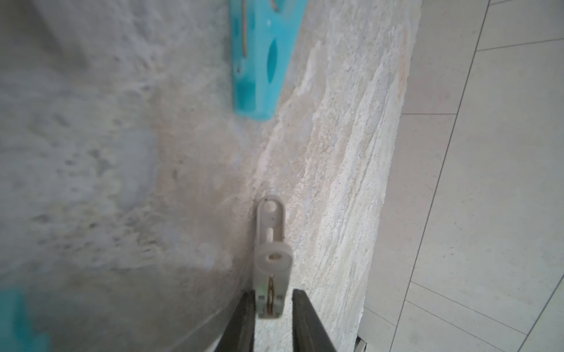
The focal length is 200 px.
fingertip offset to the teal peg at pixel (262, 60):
Left by 0.4 centimetres; up by 9.3 centimetres; forward by 0.4 centimetres.
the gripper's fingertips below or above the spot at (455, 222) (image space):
Below.
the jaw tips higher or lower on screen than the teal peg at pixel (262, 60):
Lower.
